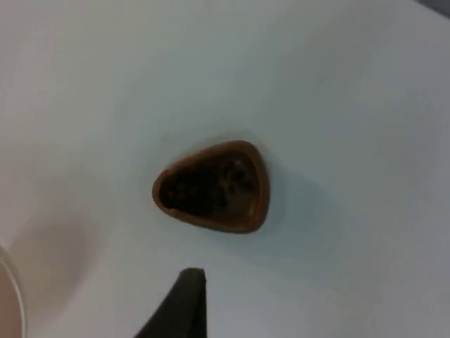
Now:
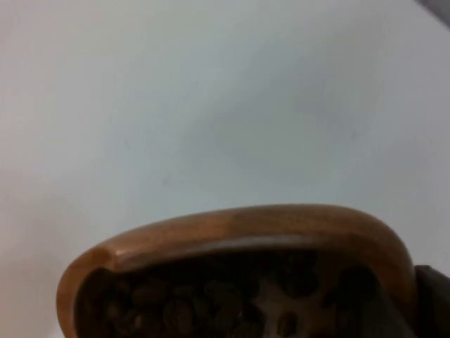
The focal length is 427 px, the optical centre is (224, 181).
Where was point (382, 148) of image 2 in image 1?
[346, 84]
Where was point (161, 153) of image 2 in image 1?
[155, 114]
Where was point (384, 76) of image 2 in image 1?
[341, 22]
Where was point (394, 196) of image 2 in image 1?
[363, 124]
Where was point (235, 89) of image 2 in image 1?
[212, 50]
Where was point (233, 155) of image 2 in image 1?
[218, 107]
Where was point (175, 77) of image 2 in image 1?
[159, 47]
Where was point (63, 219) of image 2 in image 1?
[79, 181]
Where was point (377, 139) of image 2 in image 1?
[342, 77]
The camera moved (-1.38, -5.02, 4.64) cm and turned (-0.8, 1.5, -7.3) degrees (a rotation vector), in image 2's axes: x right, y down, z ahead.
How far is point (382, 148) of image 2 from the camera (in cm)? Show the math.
In image 1: (346, 84)
Lens distortion: small
Without the rotation = (346, 84) rotated by (0.8, -1.5, 7.3) degrees = (346, 94)
Disparity in y = 94 - 148 = -54 px
Pixels from centre = 94 - 181 = -87 px
Depth = (focal length * move down - pixels from centre * move ahead) / disparity = (427 * (-5.02) - (-87) * 4.64) / (-54) = (-2143.54 - (-403.68)) / (-54) = -1739.86 / (-54) = 32.2 cm
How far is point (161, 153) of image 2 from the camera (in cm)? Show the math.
In image 1: (155, 114)
Lens distortion: small
Without the rotation = (155, 114) rotated by (0.8, -1.5, 7.3) degrees = (153, 99)
Disparity in y = 99 - 153 = -54 px
Pixels from centre = 99 - 181 = -82 px
Depth = (focal length * move down - pixels from centre * move ahead) / disparity = (427 * (-5.02) - (-82) * 4.64) / (-54) = (-2143.54 - (-380.48)) / (-54) = -1763.06 / (-54) = 32.6 cm
